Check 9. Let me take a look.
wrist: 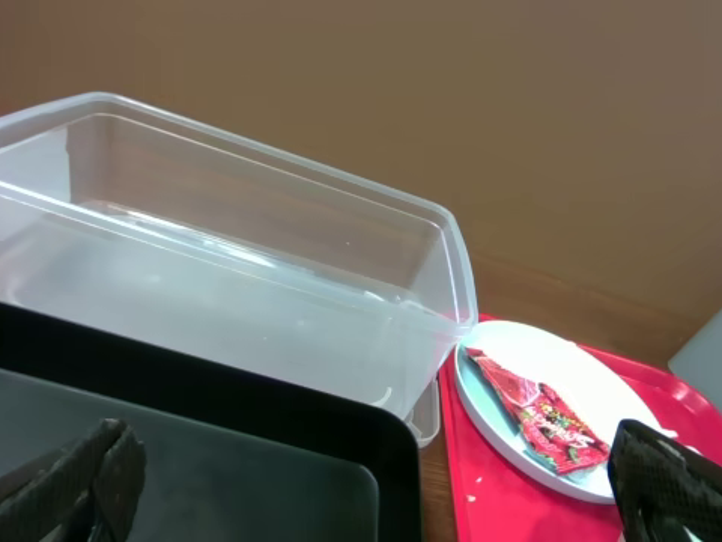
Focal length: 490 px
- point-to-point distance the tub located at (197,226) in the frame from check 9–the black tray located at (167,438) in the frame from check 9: 22.1 centimetres
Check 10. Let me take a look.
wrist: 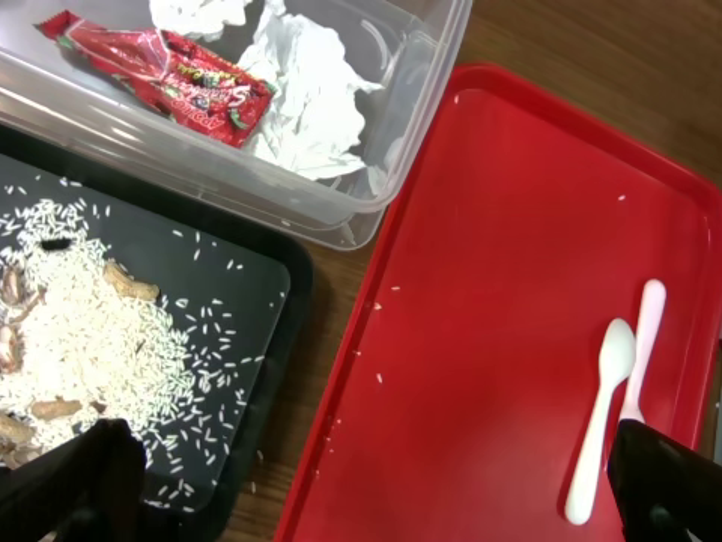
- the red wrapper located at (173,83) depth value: 30.3 centimetres
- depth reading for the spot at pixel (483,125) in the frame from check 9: 56.6 centimetres
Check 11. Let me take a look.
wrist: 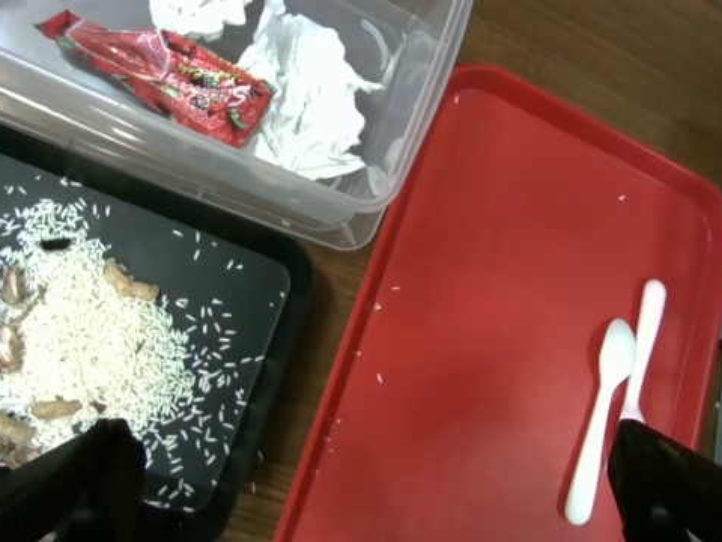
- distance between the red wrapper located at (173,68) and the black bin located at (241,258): 12.4 centimetres
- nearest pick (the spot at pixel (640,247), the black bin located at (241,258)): the black bin located at (241,258)
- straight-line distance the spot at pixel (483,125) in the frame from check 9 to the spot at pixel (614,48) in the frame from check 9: 15.9 centimetres
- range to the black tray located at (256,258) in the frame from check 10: 32.2 centimetres
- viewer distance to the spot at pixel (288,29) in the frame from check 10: 32.5 centimetres
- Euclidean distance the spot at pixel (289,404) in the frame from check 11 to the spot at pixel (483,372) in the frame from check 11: 14.1 centimetres
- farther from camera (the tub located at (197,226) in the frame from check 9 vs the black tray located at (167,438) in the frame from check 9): the tub
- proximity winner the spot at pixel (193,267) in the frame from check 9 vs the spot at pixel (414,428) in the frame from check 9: the spot at pixel (193,267) in the frame from check 9
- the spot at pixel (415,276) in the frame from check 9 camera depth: 45.6 centimetres
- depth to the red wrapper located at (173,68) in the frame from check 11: 30.4 centimetres
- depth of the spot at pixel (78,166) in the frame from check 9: 39.3 centimetres
